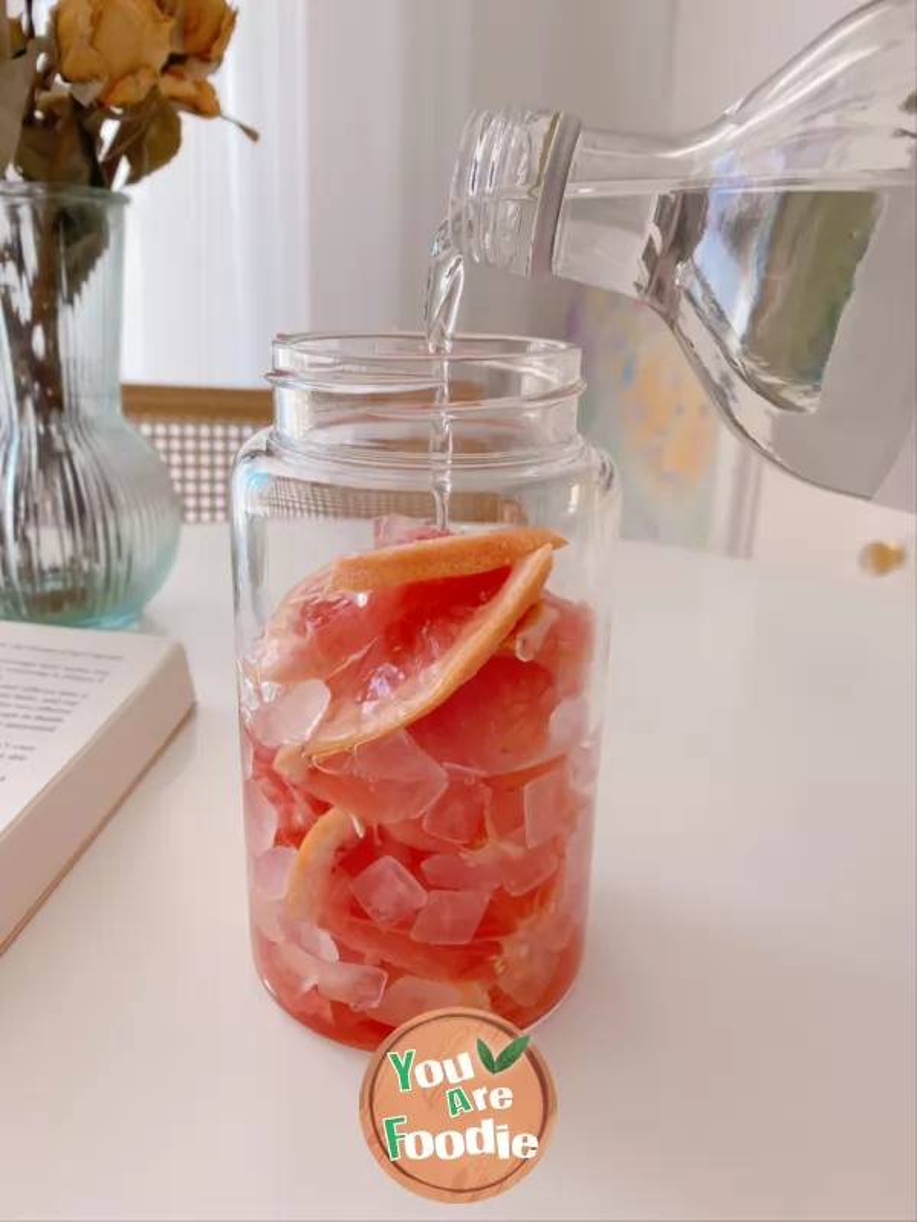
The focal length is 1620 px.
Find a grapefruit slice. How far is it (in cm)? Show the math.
Location: (421, 656)
Endpoints: (280, 772), (552, 549)
Apparent span = sqrt((552 - 280)^2 + (772 - 549)^2) = 352 px
Physical span ≈ 8.0 cm
Distance = focal length * physical span / apparent span = 1620 * 8.0 / 352 = 36.8 cm
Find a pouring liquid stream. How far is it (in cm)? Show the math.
Location: (442, 344)
Endpoints: (439, 527), (445, 222)
Apparent span = sqrt((445 - 439)^2 + (527 - 222)^2) = 305 px
Physical span ≈ 7.9 cm
Distance = focal length * physical span / apparent span = 1620 * 7.9 / 305 = 42.0 cm
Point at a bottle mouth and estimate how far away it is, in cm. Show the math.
Location: (427, 371)
Endpoints: (274, 368), (580, 375)
Apparent span = sqrt((580 - 274)^2 + (375 - 368)^2) = 306 px
Physical span ≈ 7.2 cm
Distance = focal length * physical span / apparent span = 1620 * 7.2 / 306 = 38.1 cm
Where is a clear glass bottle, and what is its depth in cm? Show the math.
Location: (421, 677)
Endpoints: (414, 1013), (421, 341)
Apparent span = sqrt((421 - 414)^2 + (1013 - 341)^2) = 672 px
Physical span ≈ 15.6 cm
Distance = focal length * physical span / apparent span = 1620 * 15.6 / 672 = 37.6 cm
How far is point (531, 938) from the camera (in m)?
0.379
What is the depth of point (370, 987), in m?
0.371
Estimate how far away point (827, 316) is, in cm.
36.2
